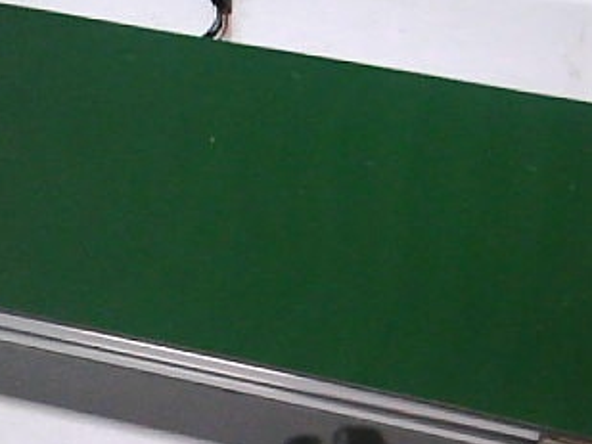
Quick one: depth of the belt @ <261, 196>? Answer in a sentence.
Answer:
It's 14.1 inches away.
The belt @ <261, 196> from the point at <25, 345>, distance? Tell me briefly.
Answer:
Somewhere around 3.9 inches.
What's the camera depth reading for the point at <25, 345>? Answer in a sentence.
Answer:
I'd estimate 13.2 inches.
How far into the scene is the point at <483, 266>, counting from the camera? Tell me briefly.
Answer:
About 13.1 inches from the camera.
Distance, the point at <474, 180> to the point at <556, 389>? Tell me briefly.
Answer:
Just about 3.6 inches.
What's the distance from my viewpoint to the point at <556, 389>? Tell me briefly.
Answer:
Looks like 11.9 inches.
